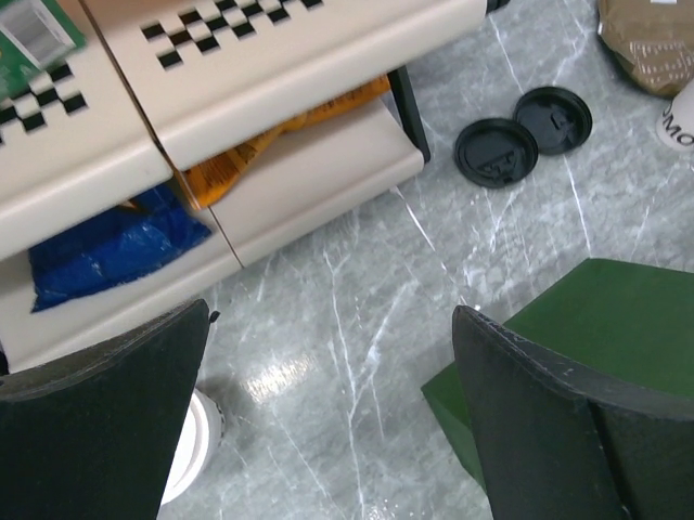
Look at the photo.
the surface at column 499, row 22 depth value: 56.6 cm
sensor-to-surface at column 180, row 213 distance: 40.5 cm
depth at the surface at column 38, row 286: 39.6 cm
depth at the surface at column 225, row 289: 44.5 cm
